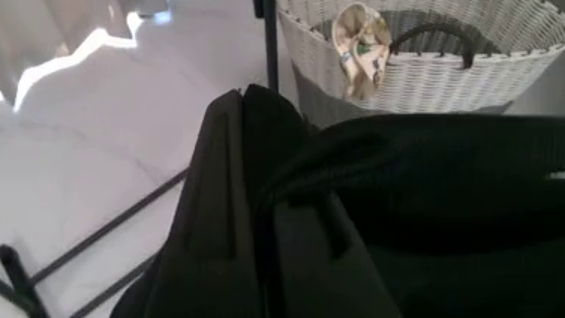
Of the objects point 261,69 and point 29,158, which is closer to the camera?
point 29,158

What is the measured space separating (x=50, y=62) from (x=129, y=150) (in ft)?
1.336

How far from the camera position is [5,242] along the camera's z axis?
1.128m

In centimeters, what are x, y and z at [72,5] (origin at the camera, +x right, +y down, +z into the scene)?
(-60.4, -44.4, 130.2)

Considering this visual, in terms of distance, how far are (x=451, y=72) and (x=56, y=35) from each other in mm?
1068

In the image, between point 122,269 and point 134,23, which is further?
point 134,23

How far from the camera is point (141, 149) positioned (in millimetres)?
1289

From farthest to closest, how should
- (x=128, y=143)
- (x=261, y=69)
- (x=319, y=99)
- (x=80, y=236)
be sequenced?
(x=261, y=69)
(x=128, y=143)
(x=80, y=236)
(x=319, y=99)

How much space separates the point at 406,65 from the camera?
0.852 meters

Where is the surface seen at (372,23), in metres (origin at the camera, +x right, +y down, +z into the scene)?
(0.140, -0.216, 0.788)

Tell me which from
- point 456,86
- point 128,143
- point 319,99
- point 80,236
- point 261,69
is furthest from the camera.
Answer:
point 261,69

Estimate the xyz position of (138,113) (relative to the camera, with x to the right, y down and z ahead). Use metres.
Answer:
(-0.414, -0.131, 1.354)

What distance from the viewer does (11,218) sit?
45.76 inches

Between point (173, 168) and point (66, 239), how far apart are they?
318mm

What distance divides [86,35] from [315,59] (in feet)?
2.722

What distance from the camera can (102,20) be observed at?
139.8 cm

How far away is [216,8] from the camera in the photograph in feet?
5.215

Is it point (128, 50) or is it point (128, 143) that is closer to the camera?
point (128, 143)

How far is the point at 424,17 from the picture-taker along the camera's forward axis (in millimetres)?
1136

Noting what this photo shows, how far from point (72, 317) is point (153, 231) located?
260 millimetres

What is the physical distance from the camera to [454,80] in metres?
0.881

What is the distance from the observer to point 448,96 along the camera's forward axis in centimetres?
91.7

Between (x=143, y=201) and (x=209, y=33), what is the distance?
2.027 ft
